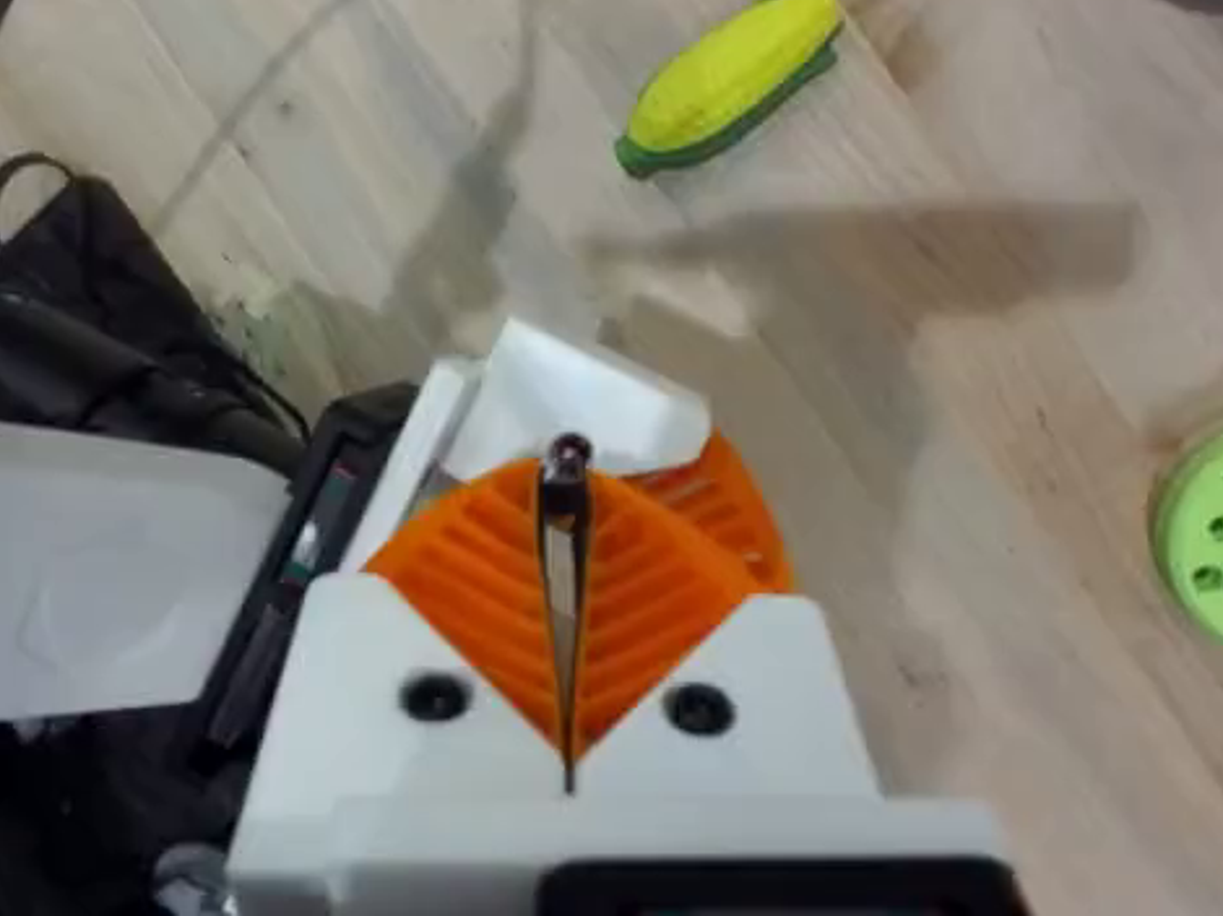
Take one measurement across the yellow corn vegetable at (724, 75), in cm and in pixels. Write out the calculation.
Physical size ≈ 3.7 cm
Edge pixels: (699, 40), (760, 124)
Size in the image = √((760 − 699)² + (124 − 40)²) = 104 px
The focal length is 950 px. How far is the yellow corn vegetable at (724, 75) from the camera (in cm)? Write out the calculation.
Distance = focal length × physical size ÷ size in the image = 950 × 3.7 ÷ 104 = 33.8 cm
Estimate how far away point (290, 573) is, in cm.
21.5
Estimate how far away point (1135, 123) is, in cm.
33.2
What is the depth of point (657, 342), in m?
0.384
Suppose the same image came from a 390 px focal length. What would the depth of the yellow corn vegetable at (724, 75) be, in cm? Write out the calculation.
Distance = focal length × physical size ÷ size in the image = 390 × 3.7 ÷ 104 = 13.9 cm
